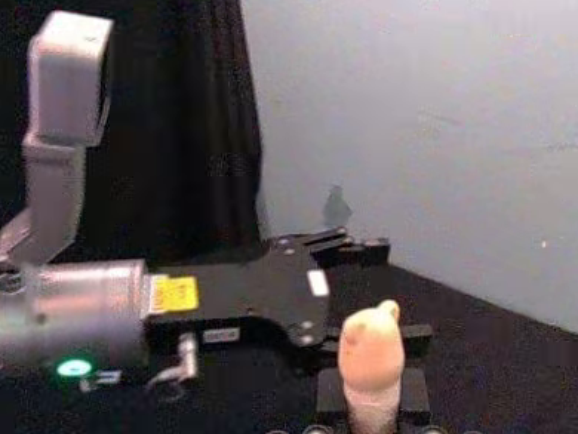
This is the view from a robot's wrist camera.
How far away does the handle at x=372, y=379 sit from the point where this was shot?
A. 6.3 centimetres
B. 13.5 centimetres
B
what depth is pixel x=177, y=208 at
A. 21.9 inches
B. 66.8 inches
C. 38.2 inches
C
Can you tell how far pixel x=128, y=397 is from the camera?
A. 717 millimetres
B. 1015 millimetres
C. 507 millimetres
C
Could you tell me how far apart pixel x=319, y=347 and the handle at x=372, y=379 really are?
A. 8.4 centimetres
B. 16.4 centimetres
B
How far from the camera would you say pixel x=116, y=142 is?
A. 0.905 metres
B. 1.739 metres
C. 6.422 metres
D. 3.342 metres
A
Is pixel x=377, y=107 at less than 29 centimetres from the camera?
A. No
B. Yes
A
